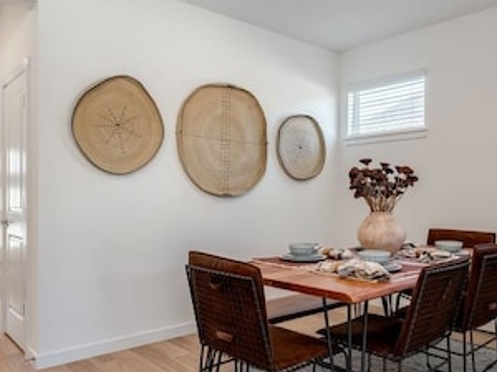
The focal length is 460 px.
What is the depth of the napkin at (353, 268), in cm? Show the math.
Edges: (318, 264), (389, 273)
Real size: about 31.9 cm
Apparent size = sqrt((389 - 318)^2 + (273 - 264)^2) = 72 px
Depth = focal length * real size / apparent size = 460 * 31.9 / 72 = 203.8 cm
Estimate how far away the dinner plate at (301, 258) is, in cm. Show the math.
Edges: (279, 258), (324, 258)
Real size: about 24.4 cm
Apparent size = 324 - 279 = 45 px
Depth = focal length * real size / apparent size = 460 * 24.4 / 45 = 249.4 cm
